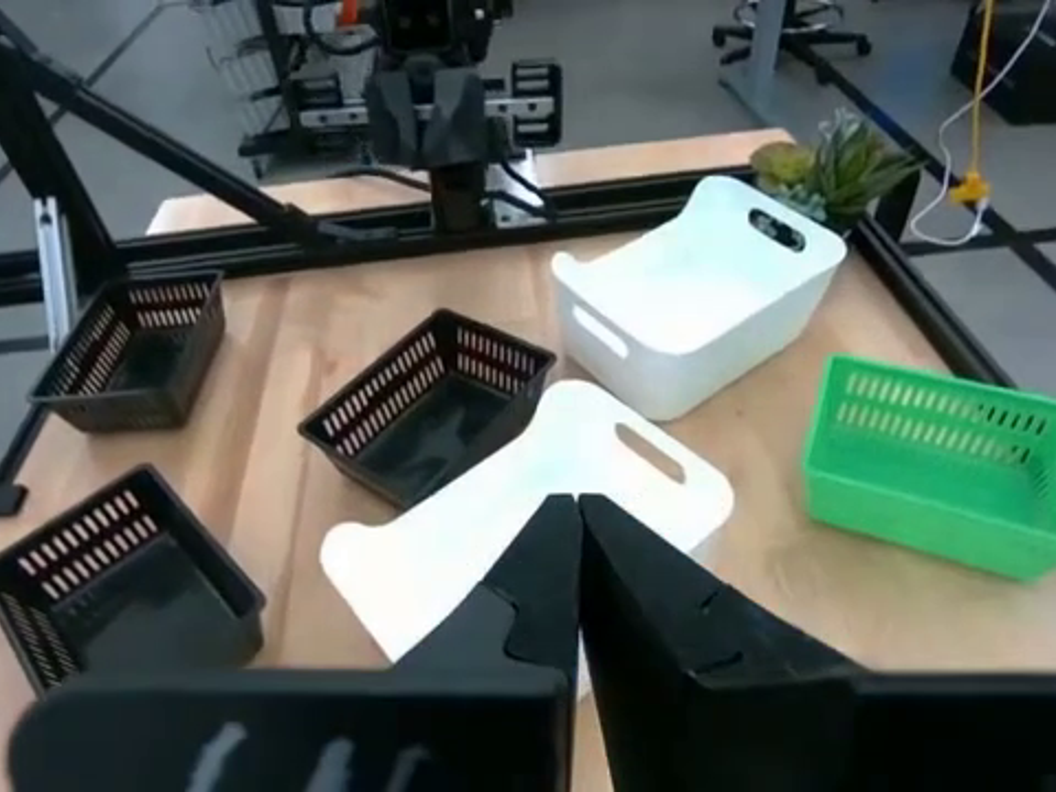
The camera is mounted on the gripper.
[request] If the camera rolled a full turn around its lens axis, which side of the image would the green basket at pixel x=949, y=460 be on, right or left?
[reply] right
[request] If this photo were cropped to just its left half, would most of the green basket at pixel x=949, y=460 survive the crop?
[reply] no
